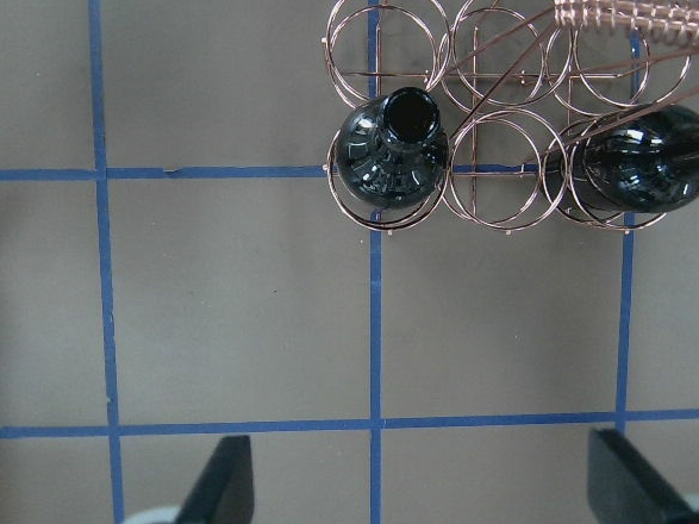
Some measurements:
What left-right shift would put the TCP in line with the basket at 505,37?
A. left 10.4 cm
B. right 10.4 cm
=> B
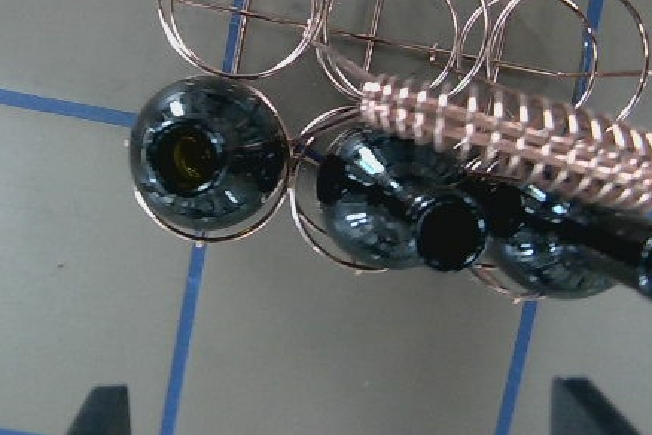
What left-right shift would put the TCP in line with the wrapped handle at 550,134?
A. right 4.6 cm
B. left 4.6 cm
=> A
